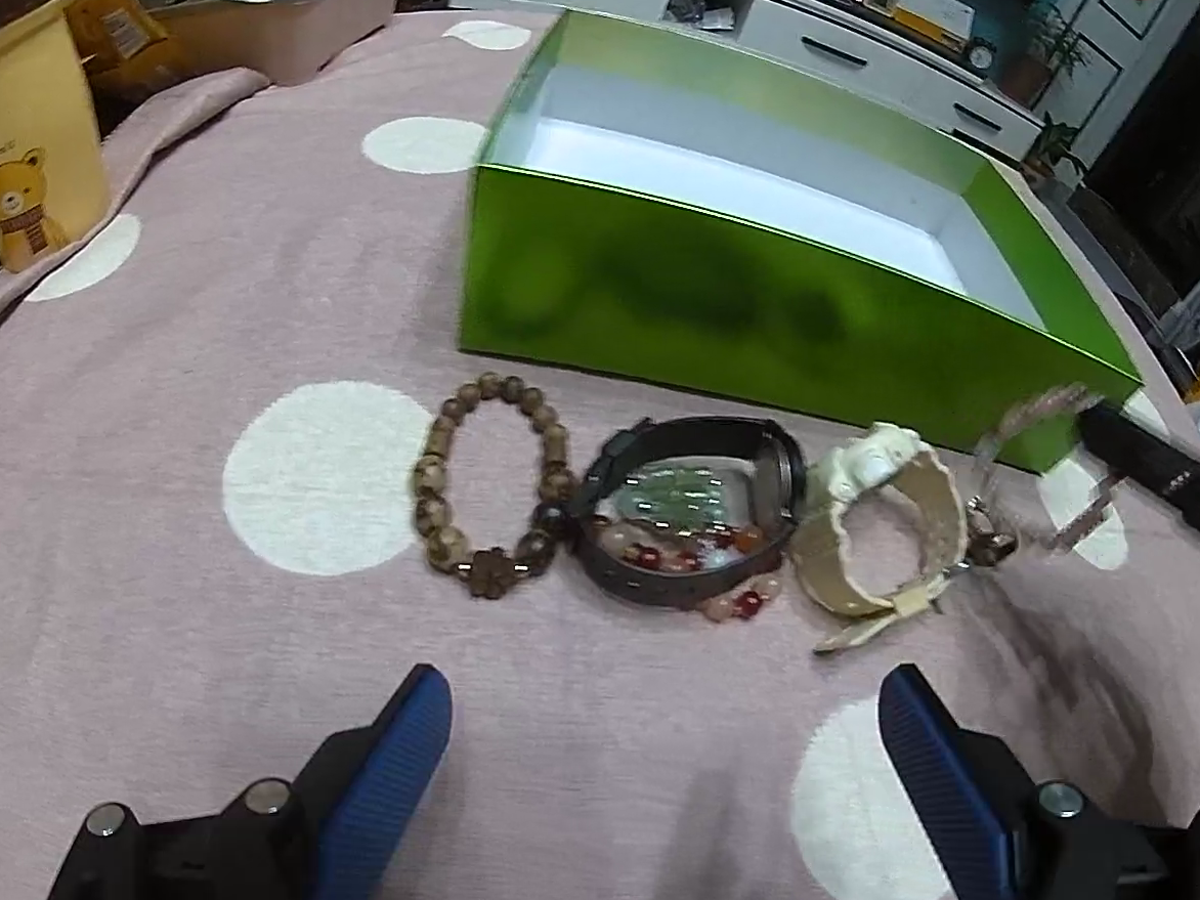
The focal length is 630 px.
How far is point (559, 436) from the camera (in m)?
0.19
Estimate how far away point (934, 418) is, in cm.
23.7
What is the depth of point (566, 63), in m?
0.28
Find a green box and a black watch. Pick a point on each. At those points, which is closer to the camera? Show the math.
Green box: at (693, 214), depth ≈ 16.2 cm
Black watch: at (767, 445), depth ≈ 19.3 cm
Comparison: 16.2 < 19.3
Closer to the camera: green box
